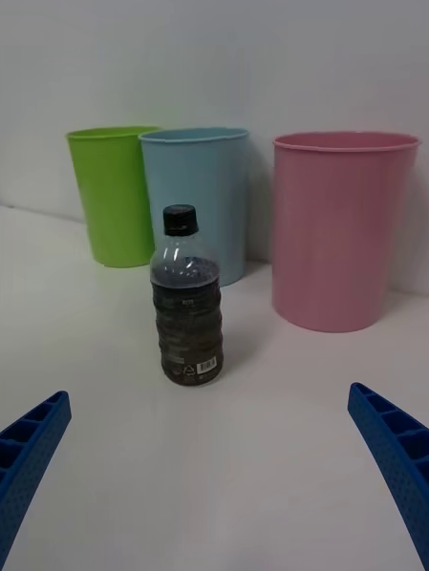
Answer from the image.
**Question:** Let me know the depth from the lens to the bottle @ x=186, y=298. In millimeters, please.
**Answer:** 346 mm.

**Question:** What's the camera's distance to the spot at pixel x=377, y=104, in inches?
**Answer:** 18.9 in.

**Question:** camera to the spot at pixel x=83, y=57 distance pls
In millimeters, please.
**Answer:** 694 mm.

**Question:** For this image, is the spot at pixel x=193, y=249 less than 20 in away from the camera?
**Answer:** Yes.

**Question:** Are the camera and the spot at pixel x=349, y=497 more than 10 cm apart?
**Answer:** Yes.

